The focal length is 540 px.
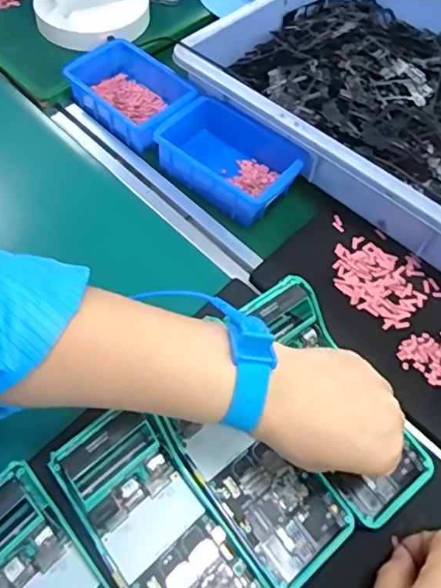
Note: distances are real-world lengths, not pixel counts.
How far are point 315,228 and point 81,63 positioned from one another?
33.6 centimetres

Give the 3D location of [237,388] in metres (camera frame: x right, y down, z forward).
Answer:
(0.008, 0.050, 0.336)

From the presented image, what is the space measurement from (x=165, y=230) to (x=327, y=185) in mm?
332

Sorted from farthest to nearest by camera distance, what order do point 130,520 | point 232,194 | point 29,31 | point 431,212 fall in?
point 29,31
point 232,194
point 431,212
point 130,520

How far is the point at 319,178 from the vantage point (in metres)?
0.574

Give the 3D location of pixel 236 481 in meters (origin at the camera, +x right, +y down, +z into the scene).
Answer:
(0.008, 0.127, 0.429)

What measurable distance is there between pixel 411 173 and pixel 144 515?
0.395 metres

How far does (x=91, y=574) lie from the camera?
1.288 feet

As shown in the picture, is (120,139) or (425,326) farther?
(120,139)

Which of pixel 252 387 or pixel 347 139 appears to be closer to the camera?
pixel 252 387

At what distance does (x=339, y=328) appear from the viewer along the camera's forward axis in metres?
0.508

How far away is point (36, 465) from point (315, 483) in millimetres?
207

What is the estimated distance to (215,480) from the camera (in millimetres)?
428

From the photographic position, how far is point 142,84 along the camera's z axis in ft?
2.147

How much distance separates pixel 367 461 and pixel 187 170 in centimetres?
32.8

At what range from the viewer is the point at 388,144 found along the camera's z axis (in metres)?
0.558

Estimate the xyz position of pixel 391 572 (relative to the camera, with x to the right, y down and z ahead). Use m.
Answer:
(0.105, 0.168, 0.405)

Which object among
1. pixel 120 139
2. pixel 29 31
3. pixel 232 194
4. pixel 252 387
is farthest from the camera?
pixel 29 31

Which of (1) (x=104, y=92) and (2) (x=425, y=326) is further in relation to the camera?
(1) (x=104, y=92)

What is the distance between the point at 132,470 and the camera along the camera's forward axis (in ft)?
1.303

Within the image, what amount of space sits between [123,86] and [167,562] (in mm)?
497

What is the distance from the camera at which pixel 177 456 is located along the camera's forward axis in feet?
1.367

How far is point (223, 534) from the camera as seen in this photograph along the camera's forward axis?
0.418m
